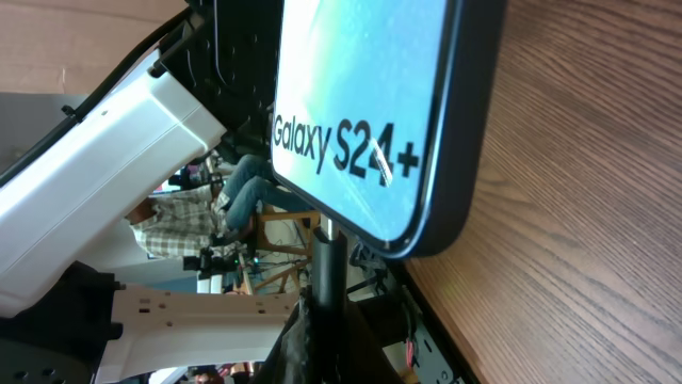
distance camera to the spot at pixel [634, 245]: 0.24 meters
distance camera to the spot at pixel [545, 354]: 0.31 meters
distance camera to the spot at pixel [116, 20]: 0.59 meters
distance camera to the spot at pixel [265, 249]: 2.09 meters
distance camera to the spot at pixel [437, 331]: 0.42 meters
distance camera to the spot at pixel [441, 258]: 0.43 meters
